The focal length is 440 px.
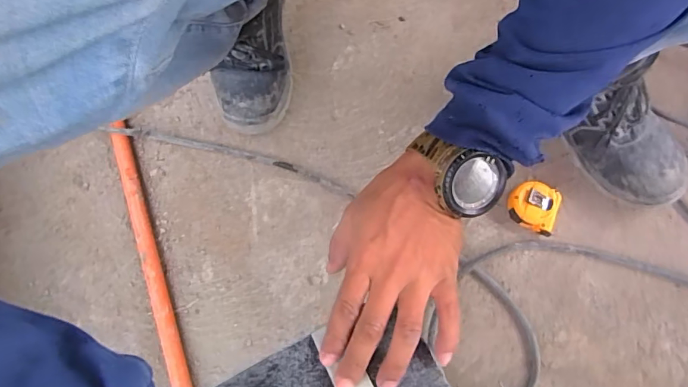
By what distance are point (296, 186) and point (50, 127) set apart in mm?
379

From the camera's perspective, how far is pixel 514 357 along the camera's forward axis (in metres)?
0.515

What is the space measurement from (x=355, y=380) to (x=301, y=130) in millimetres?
389

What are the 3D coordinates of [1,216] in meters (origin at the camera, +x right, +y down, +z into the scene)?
(-0.455, 0.030, 0.579)

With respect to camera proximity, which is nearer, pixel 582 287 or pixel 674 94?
pixel 582 287

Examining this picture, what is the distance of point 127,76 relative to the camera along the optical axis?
230mm

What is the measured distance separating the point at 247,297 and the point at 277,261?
5.7cm

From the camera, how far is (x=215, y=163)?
1.979 ft

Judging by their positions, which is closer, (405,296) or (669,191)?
(405,296)

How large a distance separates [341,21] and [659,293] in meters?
0.569

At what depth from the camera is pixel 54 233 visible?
57.0 centimetres

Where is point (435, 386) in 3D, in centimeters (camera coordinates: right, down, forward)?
(6.4, 13.5, 30.6)

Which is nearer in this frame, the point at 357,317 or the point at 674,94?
the point at 357,317

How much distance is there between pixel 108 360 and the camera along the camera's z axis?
18.6cm

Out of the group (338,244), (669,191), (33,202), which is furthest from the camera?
(33,202)

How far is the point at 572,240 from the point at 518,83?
0.364m

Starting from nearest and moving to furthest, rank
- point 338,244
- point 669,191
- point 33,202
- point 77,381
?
point 77,381, point 338,244, point 669,191, point 33,202

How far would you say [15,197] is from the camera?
1.929 feet

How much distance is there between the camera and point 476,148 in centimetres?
29.2

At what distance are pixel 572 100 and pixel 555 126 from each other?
0.062 feet

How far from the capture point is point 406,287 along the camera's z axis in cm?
30.0

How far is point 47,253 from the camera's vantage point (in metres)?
0.558

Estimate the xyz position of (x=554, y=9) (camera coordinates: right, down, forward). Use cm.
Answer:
(12.2, -10.6, 25.3)
